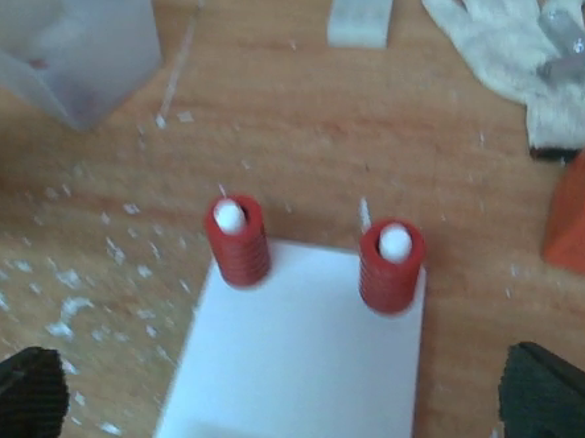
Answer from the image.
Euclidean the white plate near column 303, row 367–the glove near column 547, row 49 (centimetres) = 30.2
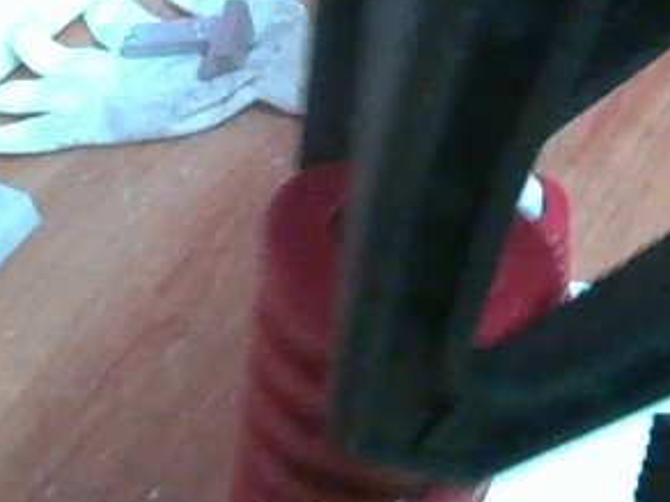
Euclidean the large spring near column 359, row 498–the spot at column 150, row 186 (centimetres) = 33.0
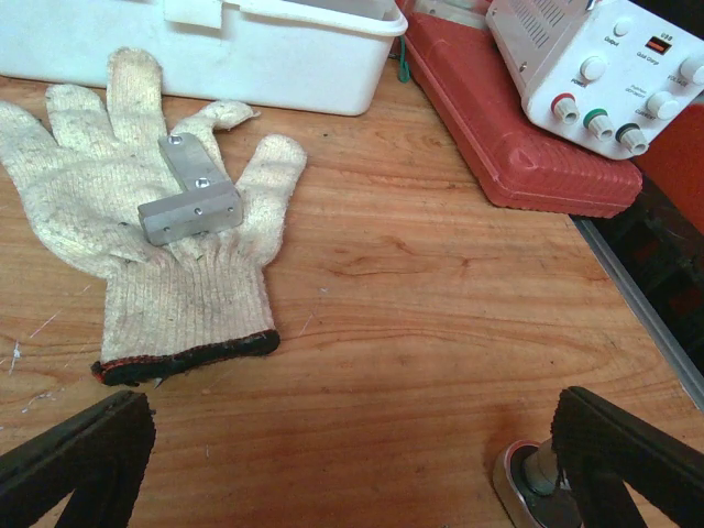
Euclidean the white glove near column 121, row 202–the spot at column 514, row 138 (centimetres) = 23.3
